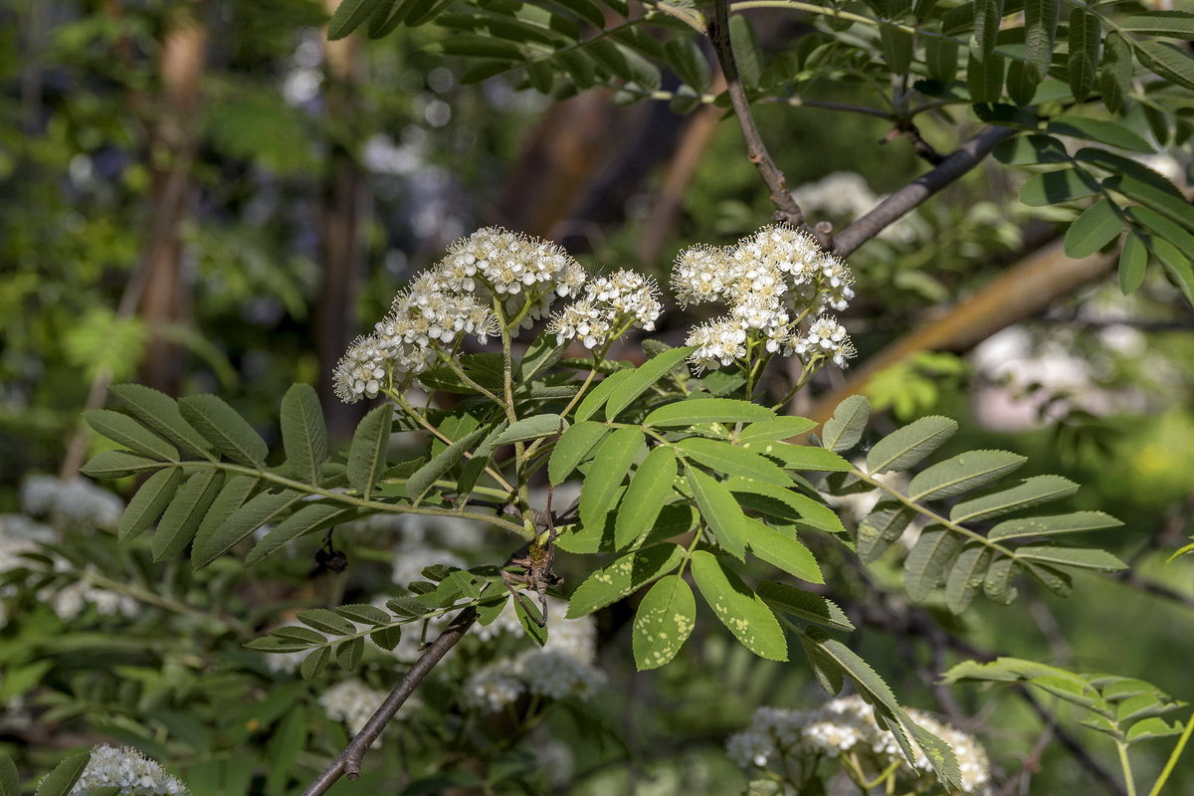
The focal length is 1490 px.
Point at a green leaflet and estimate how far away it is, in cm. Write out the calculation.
Pixel: (1014, 497)
Opposite edges: (949, 515), (1076, 484)
Span in the image = sqrt((1076 - 949)^2 + (515 - 484)^2) = 131 px
Actual span: about 4.8 cm
Depth = focal length * actual span / span in the image = 1490 * 4.8 / 131 = 54.6 cm
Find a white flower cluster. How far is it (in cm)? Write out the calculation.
Pixel: (458, 305)
Opposite edges: (335, 380), (557, 246)
Span in the image = sqrt((557 - 335)^2 + (380 - 246)^2) = 259 px
Actual span: about 8.7 cm
Depth = focal length * actual span / span in the image = 1490 * 8.7 / 259 = 50.1 cm
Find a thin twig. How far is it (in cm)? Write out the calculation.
Pixel: (918, 189)
Opposite edges: (835, 251), (1011, 129)
Span in the image = sqrt((1011 - 835)^2 + (251 - 129)^2) = 214 px
Actual span: about 8.3 cm
Depth = focal length * actual span / span in the image = 1490 * 8.3 / 214 = 57.8 cm
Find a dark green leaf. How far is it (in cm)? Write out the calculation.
Pixel: (623, 578)
Opposite edges: (568, 608), (681, 546)
Span in the image = sqrt((681 - 568)^2 + (608 - 546)^2) = 129 px
Actual span: about 4.1 cm
Depth = focal length * actual span / span in the image = 1490 * 4.1 / 129 = 47.4 cm
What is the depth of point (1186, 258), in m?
0.555
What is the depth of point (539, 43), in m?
0.637
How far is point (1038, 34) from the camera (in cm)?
50.1
